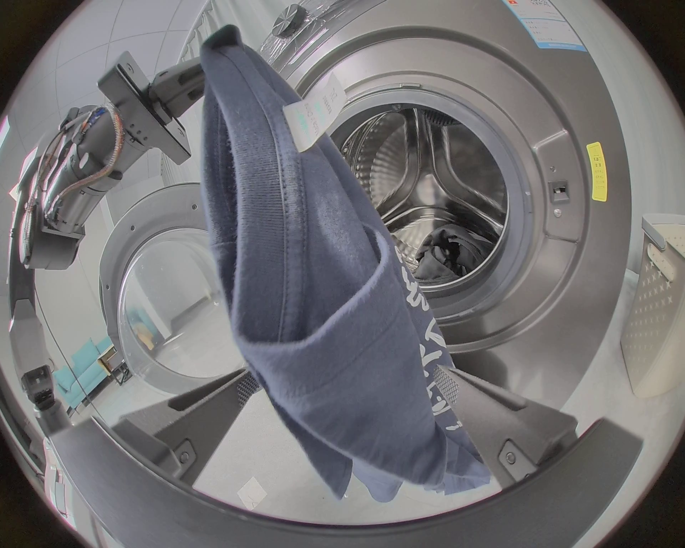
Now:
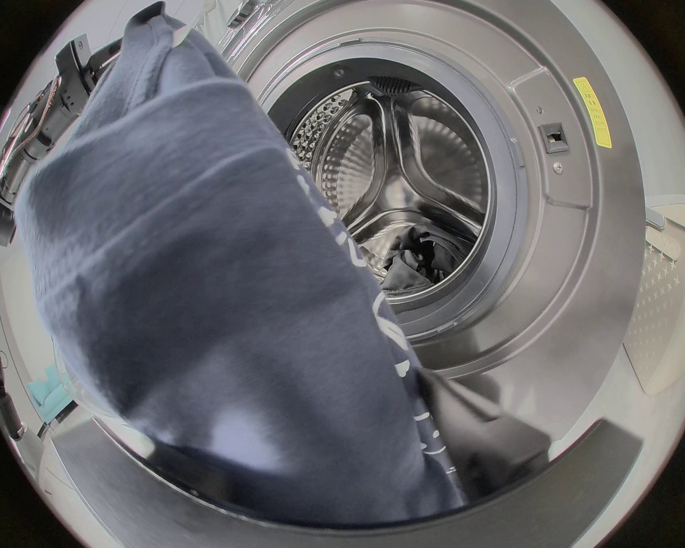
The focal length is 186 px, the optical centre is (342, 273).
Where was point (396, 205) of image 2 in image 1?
[426, 201]
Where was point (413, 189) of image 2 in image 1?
[442, 188]
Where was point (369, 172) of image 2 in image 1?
[402, 167]
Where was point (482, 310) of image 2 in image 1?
[491, 304]
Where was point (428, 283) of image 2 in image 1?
[452, 275]
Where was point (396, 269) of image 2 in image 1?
[427, 262]
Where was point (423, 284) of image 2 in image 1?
[448, 275]
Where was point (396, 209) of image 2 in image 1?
[427, 206]
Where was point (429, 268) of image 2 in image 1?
[454, 262]
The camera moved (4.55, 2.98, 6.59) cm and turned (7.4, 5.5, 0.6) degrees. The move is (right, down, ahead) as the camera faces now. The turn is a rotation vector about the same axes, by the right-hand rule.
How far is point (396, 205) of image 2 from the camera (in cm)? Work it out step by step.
Same point in image 1: (426, 201)
Lens distortion: too large to triangulate
Depth ≈ 41.8 cm
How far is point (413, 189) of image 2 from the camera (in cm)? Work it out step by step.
Same point in image 1: (442, 188)
Lens distortion: too large to triangulate
Depth ≈ 38.1 cm
